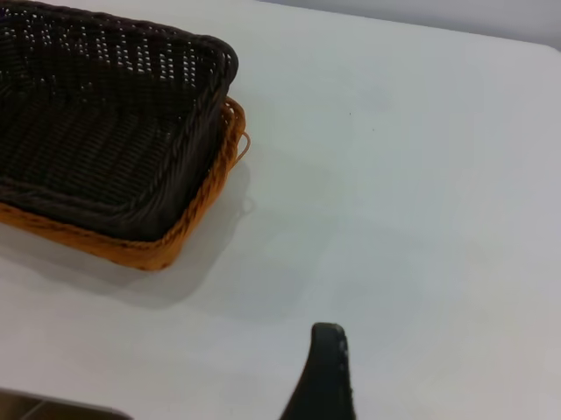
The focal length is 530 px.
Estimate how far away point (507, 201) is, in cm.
58.9
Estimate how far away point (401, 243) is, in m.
0.552
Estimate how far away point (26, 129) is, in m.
0.585
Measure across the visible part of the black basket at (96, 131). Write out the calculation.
True size ~ 20.2 cm
Opposite edges: (82, 227), (121, 18)
Size in the image = sqrt((121 - 82)**2 + (227 - 18)**2) = 213 px
